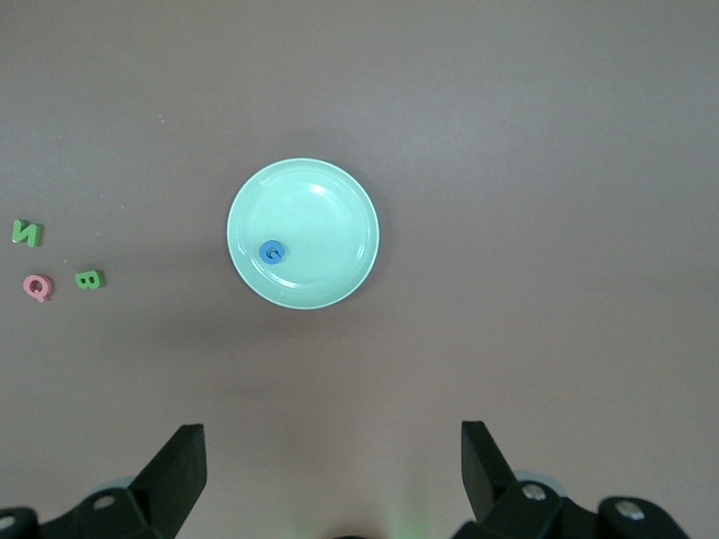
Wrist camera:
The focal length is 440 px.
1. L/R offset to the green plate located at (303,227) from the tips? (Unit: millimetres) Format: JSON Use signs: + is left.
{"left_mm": 63}
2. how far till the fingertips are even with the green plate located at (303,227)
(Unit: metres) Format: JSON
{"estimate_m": 0.434}
